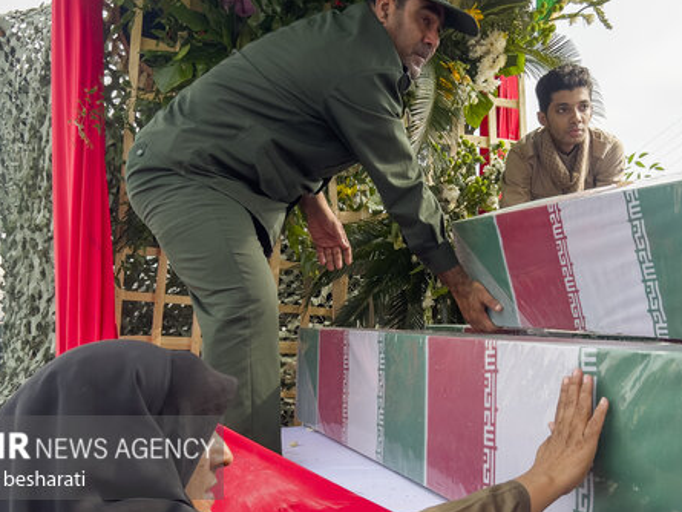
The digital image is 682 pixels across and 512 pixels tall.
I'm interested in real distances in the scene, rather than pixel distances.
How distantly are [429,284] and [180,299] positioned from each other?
1290 millimetres

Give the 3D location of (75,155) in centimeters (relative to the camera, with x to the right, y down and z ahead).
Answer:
(-125, -47, 325)

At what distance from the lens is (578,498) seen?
1.21m

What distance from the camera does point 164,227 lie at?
1.99 m

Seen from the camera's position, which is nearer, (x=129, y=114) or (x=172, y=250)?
(x=172, y=250)

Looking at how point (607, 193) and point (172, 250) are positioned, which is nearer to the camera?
point (607, 193)

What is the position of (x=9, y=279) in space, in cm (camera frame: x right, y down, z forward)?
(-195, 14, 406)

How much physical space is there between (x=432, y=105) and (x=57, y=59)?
183 cm

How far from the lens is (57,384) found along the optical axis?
89 centimetres

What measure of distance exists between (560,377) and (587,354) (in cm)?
9

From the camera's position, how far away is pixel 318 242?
8.42 feet

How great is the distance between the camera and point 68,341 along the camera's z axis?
10.3 ft

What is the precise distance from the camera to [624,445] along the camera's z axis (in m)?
1.11

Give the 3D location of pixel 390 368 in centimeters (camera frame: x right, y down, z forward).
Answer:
(15, 35, 212)

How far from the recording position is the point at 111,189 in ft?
11.1

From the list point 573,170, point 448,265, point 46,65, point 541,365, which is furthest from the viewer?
point 46,65

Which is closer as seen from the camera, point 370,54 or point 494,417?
point 494,417

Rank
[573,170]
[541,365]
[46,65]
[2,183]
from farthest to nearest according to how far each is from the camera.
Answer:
[2,183]
[46,65]
[573,170]
[541,365]

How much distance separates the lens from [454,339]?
1700mm

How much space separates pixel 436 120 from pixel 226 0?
117 centimetres

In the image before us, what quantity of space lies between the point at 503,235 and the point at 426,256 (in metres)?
0.22

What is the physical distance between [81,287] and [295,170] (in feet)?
5.05

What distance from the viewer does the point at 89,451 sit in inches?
31.0
